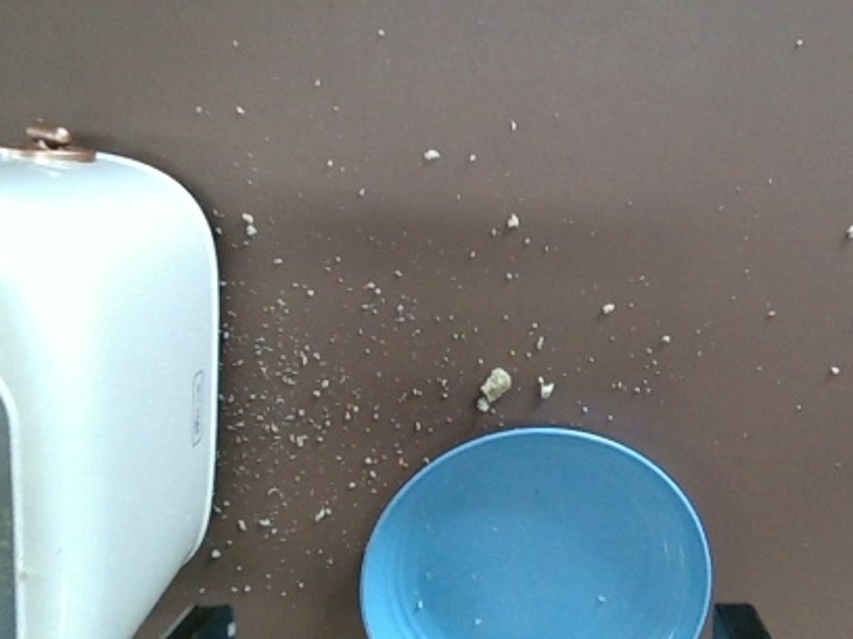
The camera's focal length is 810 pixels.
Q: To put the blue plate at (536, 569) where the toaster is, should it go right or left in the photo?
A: Left
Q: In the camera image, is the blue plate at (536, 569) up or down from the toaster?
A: Down
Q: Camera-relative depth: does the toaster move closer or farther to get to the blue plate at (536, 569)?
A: Farther
